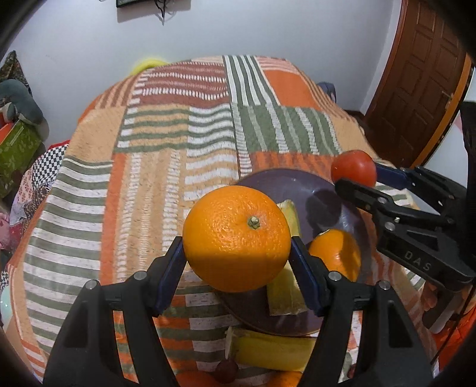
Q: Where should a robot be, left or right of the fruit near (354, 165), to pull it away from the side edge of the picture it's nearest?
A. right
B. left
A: B
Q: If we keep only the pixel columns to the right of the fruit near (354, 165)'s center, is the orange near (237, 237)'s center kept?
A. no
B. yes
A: A
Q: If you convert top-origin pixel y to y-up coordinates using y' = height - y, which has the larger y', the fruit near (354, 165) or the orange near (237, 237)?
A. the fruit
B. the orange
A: A
